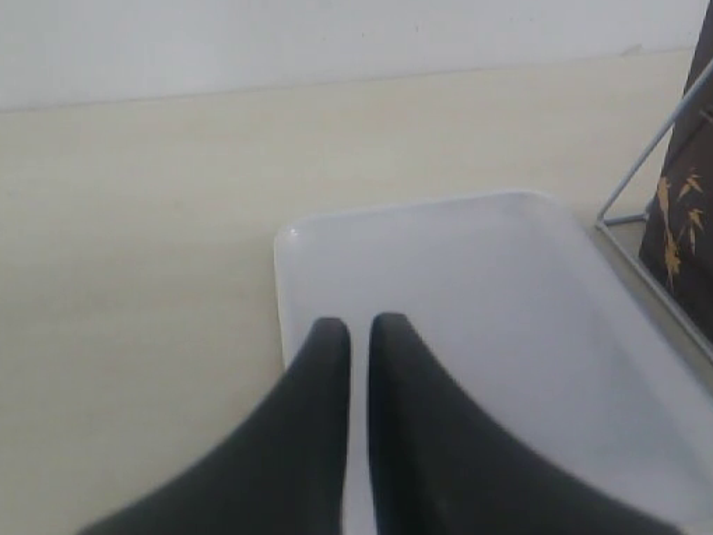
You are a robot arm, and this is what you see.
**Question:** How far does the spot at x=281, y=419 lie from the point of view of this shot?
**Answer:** 8.3cm.

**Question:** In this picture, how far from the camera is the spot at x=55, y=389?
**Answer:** 38.0cm.

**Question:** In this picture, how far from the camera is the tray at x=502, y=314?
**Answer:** 40.1cm.

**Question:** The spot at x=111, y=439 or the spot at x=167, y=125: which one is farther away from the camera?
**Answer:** The spot at x=167, y=125.

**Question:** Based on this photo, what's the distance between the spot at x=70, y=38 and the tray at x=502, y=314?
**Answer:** 46.9cm.

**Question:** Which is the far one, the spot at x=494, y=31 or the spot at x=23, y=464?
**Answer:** The spot at x=494, y=31.

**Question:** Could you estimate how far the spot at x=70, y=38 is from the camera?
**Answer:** 61.6cm.

